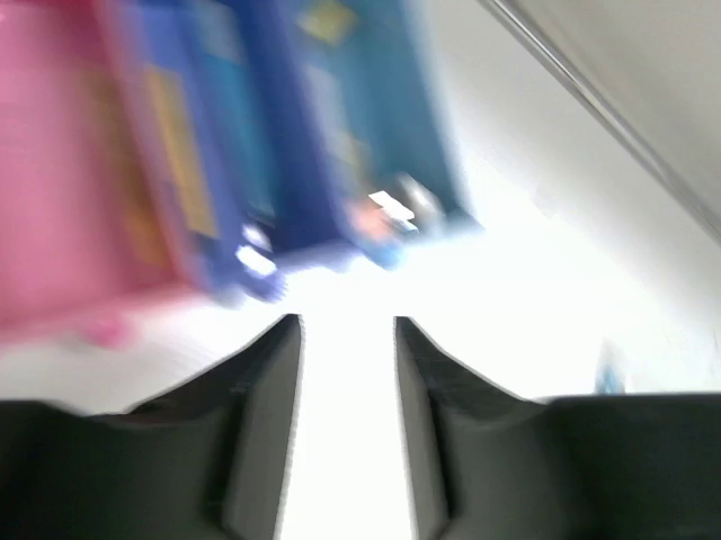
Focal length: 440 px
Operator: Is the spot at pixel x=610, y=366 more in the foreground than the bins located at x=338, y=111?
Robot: Nope.
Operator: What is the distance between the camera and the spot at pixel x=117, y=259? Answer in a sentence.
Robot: In this image, the depth of the spot at pixel x=117, y=259 is roughly 226 mm.
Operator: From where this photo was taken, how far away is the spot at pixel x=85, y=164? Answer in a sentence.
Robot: The distance between the lens and the spot at pixel x=85, y=164 is 222 mm.
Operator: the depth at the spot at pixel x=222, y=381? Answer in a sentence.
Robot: Relative to the camera, the spot at pixel x=222, y=381 sits at a depth of 88 mm.
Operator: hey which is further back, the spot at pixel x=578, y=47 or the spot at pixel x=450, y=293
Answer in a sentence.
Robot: Between the spot at pixel x=450, y=293 and the spot at pixel x=578, y=47, the one that lies farther from the camera is the spot at pixel x=578, y=47.
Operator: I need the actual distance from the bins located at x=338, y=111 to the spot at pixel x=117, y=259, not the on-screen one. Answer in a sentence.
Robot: The real-world distance between the bins located at x=338, y=111 and the spot at pixel x=117, y=259 is approximately 161 mm.
